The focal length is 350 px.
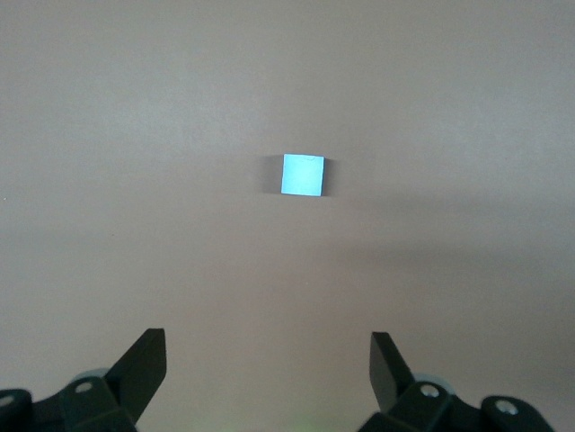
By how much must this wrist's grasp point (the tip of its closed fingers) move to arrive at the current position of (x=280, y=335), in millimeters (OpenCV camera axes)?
(-7, 146, 466)

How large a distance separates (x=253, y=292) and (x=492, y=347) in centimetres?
44.3

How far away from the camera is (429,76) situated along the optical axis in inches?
21.78

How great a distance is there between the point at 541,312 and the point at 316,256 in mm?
413

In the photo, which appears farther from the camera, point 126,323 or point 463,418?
point 126,323

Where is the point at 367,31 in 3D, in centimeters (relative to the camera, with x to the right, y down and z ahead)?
(12.1, -29.5, 54.4)

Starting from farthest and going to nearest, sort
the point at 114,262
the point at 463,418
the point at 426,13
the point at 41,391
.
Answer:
the point at 41,391
the point at 114,262
the point at 426,13
the point at 463,418

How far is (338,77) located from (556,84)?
1.144 ft

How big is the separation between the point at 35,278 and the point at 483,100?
83.0 centimetres

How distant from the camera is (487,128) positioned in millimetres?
565

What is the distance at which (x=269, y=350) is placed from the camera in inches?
25.03

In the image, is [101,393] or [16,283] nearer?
[101,393]

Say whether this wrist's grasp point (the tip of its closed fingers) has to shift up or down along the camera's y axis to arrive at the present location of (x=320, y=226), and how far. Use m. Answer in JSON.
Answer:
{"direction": "up", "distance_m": 0.051}

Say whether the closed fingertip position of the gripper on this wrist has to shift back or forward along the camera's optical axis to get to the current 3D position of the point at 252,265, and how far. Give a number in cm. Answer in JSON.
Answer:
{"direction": "forward", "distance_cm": 44.6}

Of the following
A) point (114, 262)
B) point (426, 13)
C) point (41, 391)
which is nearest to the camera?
point (426, 13)

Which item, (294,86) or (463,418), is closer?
(463,418)

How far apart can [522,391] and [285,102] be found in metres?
0.671

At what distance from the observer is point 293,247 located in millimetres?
604

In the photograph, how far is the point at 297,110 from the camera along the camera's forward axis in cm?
56.7

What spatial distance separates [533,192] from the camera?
580mm

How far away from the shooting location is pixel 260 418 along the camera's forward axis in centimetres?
65.8

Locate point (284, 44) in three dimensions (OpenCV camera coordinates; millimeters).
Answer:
(-9, -278, 550)

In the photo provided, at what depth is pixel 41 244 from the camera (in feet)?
2.005

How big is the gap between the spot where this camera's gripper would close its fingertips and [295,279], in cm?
45.1

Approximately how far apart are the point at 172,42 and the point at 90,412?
0.584 m

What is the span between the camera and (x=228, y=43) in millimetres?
551

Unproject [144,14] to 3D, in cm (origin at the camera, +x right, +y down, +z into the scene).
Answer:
(-23.1, -32.4, 54.6)
